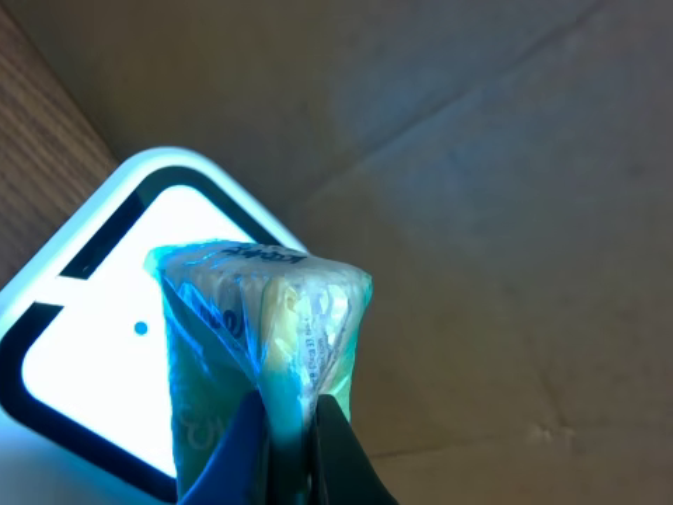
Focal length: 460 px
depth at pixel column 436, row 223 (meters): 0.18
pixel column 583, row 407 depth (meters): 0.20
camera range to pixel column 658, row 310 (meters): 0.17
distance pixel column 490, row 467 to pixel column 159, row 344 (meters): 0.19
